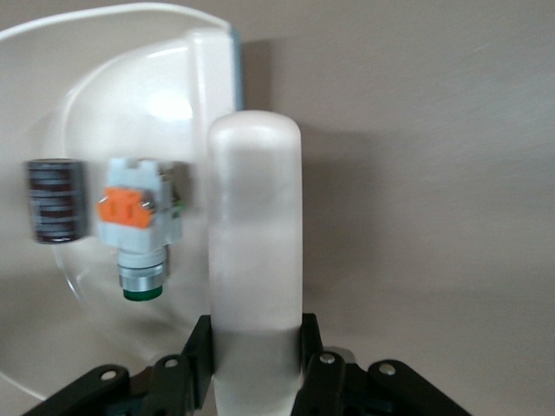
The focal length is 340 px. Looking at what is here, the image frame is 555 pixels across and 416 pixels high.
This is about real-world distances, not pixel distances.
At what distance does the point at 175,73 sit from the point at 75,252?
132mm

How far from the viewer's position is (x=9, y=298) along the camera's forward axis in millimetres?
197

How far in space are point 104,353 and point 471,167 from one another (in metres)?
0.24

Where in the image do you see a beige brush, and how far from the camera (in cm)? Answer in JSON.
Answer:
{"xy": [254, 261], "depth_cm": 13.3}

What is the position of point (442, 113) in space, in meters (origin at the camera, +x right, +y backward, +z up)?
(0.085, -0.173, 0.050)

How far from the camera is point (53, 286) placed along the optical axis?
0.21m

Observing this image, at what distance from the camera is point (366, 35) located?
6.93 inches

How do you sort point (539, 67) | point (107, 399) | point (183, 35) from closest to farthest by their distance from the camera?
point (107, 399) < point (539, 67) < point (183, 35)

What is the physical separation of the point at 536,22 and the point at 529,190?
0.08 m

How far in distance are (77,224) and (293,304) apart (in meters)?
0.14

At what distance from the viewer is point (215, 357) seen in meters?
0.14

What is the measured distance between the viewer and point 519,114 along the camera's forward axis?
6.48 inches

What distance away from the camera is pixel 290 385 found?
14.0cm

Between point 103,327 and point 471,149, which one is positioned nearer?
point 471,149

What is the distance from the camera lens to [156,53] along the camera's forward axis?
18.9 centimetres

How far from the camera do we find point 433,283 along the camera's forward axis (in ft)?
0.62

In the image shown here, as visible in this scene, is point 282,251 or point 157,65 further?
point 157,65

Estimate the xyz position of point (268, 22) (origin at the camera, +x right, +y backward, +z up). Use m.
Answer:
(-0.006, -0.187, 0.105)
